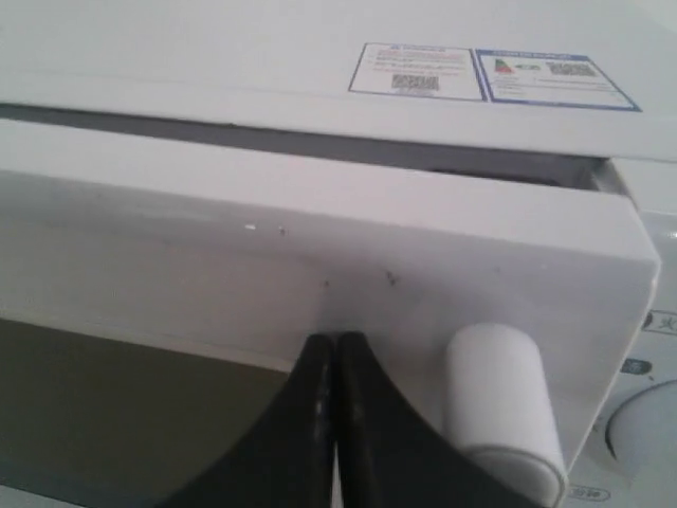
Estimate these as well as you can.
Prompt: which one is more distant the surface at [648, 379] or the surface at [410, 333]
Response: surface at [648, 379]

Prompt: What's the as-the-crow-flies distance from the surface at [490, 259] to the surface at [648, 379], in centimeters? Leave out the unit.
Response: 7.4

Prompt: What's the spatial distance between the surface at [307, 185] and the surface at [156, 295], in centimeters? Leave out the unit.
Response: 4.6

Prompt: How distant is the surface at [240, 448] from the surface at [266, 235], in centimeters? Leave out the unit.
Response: 4.7

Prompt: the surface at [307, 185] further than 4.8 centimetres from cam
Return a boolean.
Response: true

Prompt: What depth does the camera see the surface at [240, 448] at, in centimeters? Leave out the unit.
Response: 7.3

